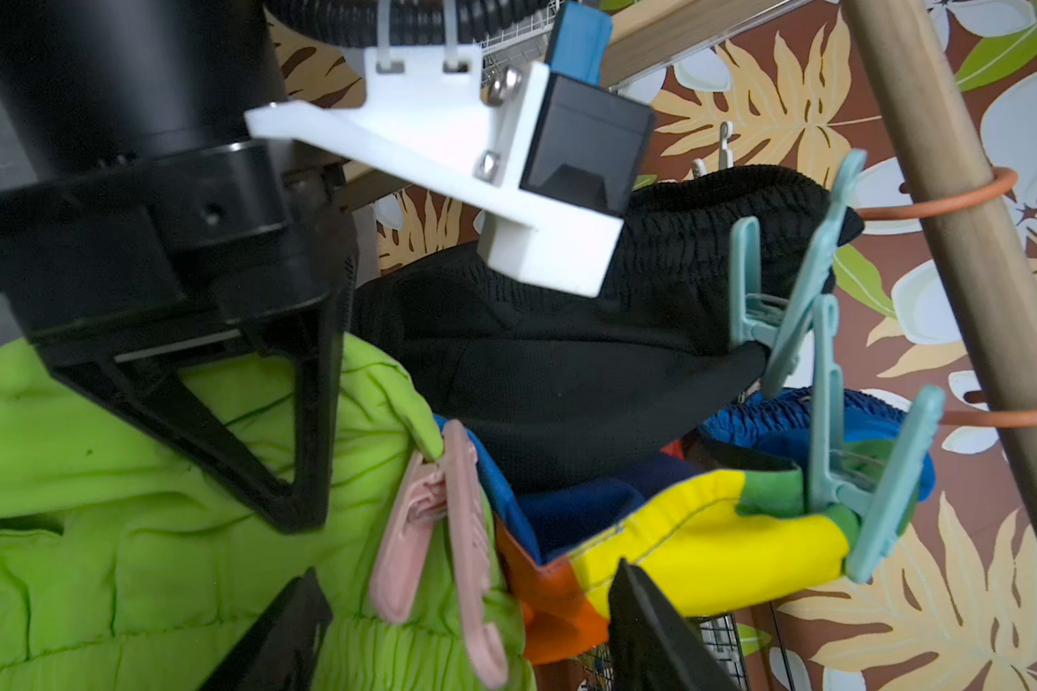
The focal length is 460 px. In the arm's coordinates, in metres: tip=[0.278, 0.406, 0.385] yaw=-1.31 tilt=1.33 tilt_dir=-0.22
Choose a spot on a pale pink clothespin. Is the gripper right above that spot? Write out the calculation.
Pale pink clothespin: pixel (472, 539)
Where the gripper would land: (389, 607)
Error right in the image: about 0.003 m
Error up in the image: about 0.012 m
Image right, in the arm's axes = (cos(yaw), sin(yaw)) = (cos(-1.31), sin(-1.31)) = (0.258, -0.966)
Image up, in the arm's axes = (-sin(yaw), cos(yaw)) = (0.966, 0.258)
Move = error right * image right + error up * image up = 0.003 * (0.258, -0.966) + 0.012 * (0.966, 0.258) = (0.012, 0.000) m
Target = tip + move = (0.278, 0.406) + (0.012, 0.000) = (0.290, 0.406) m
Length of the move = sqrt(0.012^2 + 0.000^2) = 0.012 m
Lined up (within 0.02 m)? 0.012 < 0.02, so yes
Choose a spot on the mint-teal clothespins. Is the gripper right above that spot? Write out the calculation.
Mint-teal clothespins: pixel (813, 270)
Where the gripper would land: (389, 607)
Error right in the image: about 0.053 m
Error up in the image: about 0.086 m
Image right, in the arm's axes = (cos(yaw), sin(yaw)) = (cos(-1.31), sin(-1.31)) = (0.258, -0.966)
Image up, in the arm's axes = (-sin(yaw), cos(yaw)) = (0.966, 0.258)
Move = error right * image right + error up * image up = 0.053 * (0.258, -0.966) + 0.086 * (0.966, 0.258) = (0.097, -0.029) m
Target = tip + move = (0.278, 0.406) + (0.097, -0.029) = (0.375, 0.377) m
Length of the move = sqrt(0.097^2 + (-0.029)^2) = 0.101 m
Lined up (within 0.02 m)? 0.101 >= 0.02, so no
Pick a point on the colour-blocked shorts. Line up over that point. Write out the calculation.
Colour-blocked shorts: pixel (710, 532)
Where the gripper would land: (389, 607)
Error right in the image: about 0.057 m
Error up in the image: about 0.019 m
Image right, in the arm's axes = (cos(yaw), sin(yaw)) = (cos(-1.31), sin(-1.31)) = (0.258, -0.966)
Image up, in the arm's axes = (-sin(yaw), cos(yaw)) = (0.966, 0.258)
Move = error right * image right + error up * image up = 0.057 * (0.258, -0.966) + 0.019 * (0.966, 0.258) = (0.033, -0.050) m
Target = tip + move = (0.278, 0.406) + (0.033, -0.050) = (0.311, 0.356) m
Length of the move = sqrt(0.033^2 + (-0.050)^2) = 0.060 m
Already lined up (within 0.02 m)? 0.060 >= 0.02, so no
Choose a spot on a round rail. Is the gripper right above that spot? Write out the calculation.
Round rail: pixel (983, 301)
Where the gripper would land: (389, 607)
Error right in the image: about 0.180 m
Error up in the image: about 0.128 m
Image right, in the arm's axes = (cos(yaw), sin(yaw)) = (cos(-1.31), sin(-1.31)) = (0.258, -0.966)
Image up, in the arm's axes = (-sin(yaw), cos(yaw)) = (0.966, 0.258)
Move = error right * image right + error up * image up = 0.180 * (0.258, -0.966) + 0.128 * (0.966, 0.258) = (0.170, -0.141) m
Target = tip + move = (0.278, 0.406) + (0.170, -0.141) = (0.448, 0.265) m
Length of the move = sqrt(0.170^2 + (-0.141)^2) = 0.221 m
Lined up (within 0.02 m)? 0.221 >= 0.02, so no
